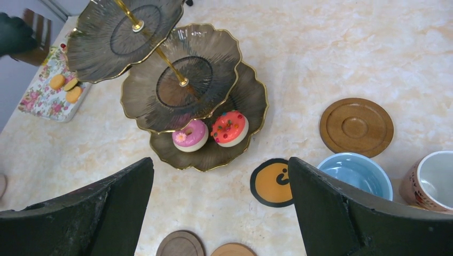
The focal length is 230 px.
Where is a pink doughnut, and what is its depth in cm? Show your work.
Position in the image: (190, 137)
Edges: (176, 146), (207, 128)
Apparent size = √((207 - 176)² + (146 - 128)²) = 36 px
True size ≈ 6.7 cm
Distance = focal length · true size / apparent size = 230 · 6.7 / 36 = 42.8 cm
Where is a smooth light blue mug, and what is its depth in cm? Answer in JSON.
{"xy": [348, 166], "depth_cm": 33.4}
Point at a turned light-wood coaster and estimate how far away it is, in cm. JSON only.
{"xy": [356, 124], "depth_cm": 38.6}
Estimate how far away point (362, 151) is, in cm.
36.6
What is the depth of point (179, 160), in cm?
42.5
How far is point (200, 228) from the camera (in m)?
0.394
